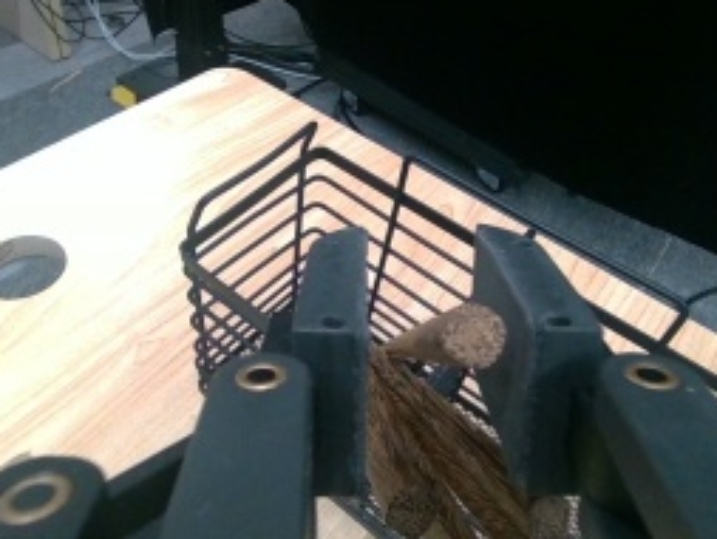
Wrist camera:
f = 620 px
If you measured from the camera, would the spot at pixel (x=97, y=89) or the spot at pixel (x=137, y=120) be closer?
[A] the spot at pixel (x=137, y=120) [B] the spot at pixel (x=97, y=89)

A

Please report the distance between the lens and the spot at pixel (x=641, y=1).
[A] 95 cm [B] 50 cm

A

Checking: how far is the spot at pixel (x=242, y=83) from my camera right now?
[A] 83 cm [B] 136 cm [C] 51 cm

C

what is distance of the spot at pixel (x=690, y=398) to the camera
[A] 4 cm [B] 7 cm [C] 11 cm [D] 17 cm

B

The spot at pixel (x=18, y=259) or the spot at pixel (x=7, y=421): which one is nearer the camera?
[A] the spot at pixel (x=7, y=421) [B] the spot at pixel (x=18, y=259)

A

What's the 3D distance the spot at pixel (x=641, y=1) to the spot at pixel (x=137, y=120)?
[A] 161 cm [B] 44 cm [C] 23 cm [D] 84 cm

D

